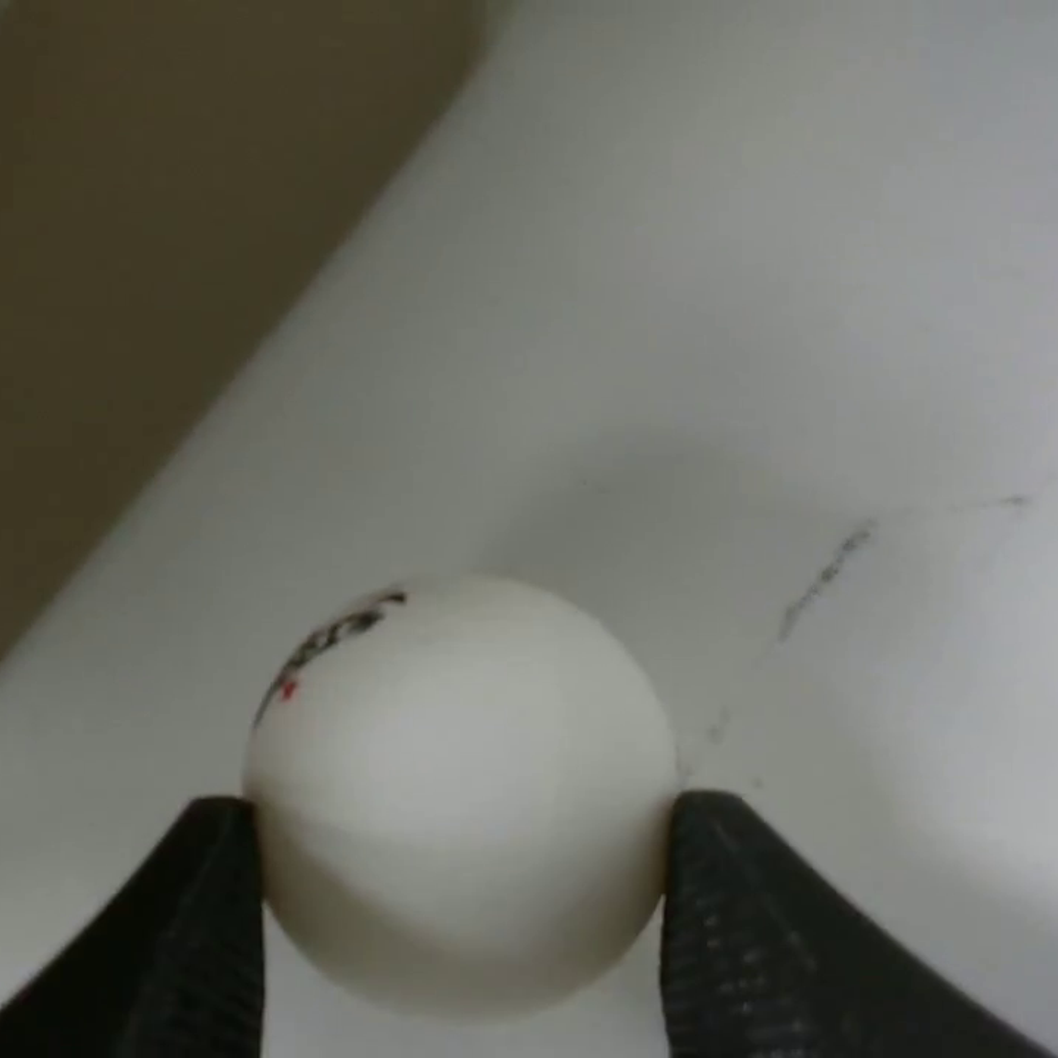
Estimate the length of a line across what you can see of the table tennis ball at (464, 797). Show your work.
True size ≈ 3.6 cm
Opposite edges: (248, 762), (665, 830)
Size in pixels = √((665 − 248)² + (830 − 762)²) = 423 px
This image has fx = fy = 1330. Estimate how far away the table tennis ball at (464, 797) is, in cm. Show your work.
Depth = focal length × true size ÷ size in pixels = 1330 × 3.6 ÷ 423 = 11.3 cm
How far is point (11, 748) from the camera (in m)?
0.17
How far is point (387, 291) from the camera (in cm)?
17.8
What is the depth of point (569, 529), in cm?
15.8
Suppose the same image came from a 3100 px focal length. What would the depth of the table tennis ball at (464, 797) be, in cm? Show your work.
Depth = focal length × true size ÷ size in pixels = 3100 × 3.6 ÷ 423 = 26.4 cm
